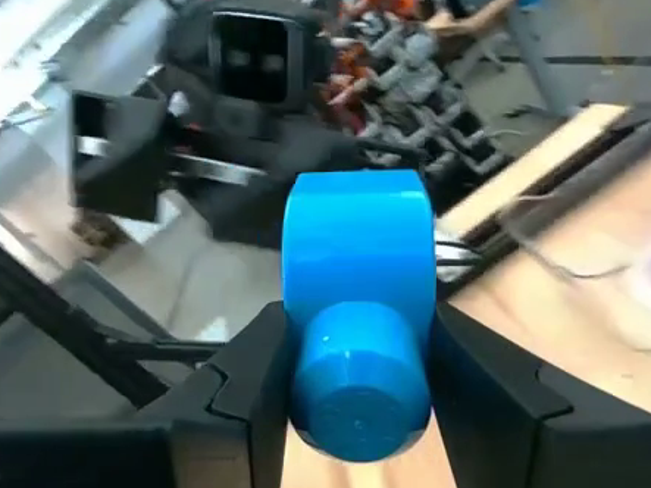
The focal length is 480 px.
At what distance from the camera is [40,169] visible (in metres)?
4.395

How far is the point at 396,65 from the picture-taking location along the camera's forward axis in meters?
2.031

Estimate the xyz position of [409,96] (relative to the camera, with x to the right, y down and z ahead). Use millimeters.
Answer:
(366, -650, 2097)

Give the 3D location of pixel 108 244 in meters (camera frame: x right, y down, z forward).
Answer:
(-2.184, 0.008, 4.682)

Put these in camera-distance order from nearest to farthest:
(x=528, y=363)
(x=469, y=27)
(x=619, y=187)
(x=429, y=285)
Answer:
(x=528, y=363), (x=429, y=285), (x=619, y=187), (x=469, y=27)

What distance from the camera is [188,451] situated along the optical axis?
0.040 metres

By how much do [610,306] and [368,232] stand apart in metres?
0.449

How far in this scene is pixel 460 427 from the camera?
0.083 metres

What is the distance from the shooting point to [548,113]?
258.6 cm

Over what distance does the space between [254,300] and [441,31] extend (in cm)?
190.1

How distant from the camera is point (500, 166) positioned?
226.6cm

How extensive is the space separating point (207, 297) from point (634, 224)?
11.320ft

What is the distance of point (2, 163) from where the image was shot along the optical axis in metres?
4.237

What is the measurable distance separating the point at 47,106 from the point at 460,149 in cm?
392.5

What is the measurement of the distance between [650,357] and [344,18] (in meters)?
1.884

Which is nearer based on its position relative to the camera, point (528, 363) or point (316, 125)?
point (528, 363)

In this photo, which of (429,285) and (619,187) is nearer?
(429,285)

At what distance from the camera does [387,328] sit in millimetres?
90

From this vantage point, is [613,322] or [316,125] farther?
[613,322]

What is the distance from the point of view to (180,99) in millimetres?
235

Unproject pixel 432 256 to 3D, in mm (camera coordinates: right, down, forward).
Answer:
(21, 2, 95)

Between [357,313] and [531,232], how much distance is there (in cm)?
57.1

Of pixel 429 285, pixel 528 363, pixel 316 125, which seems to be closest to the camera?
pixel 528 363
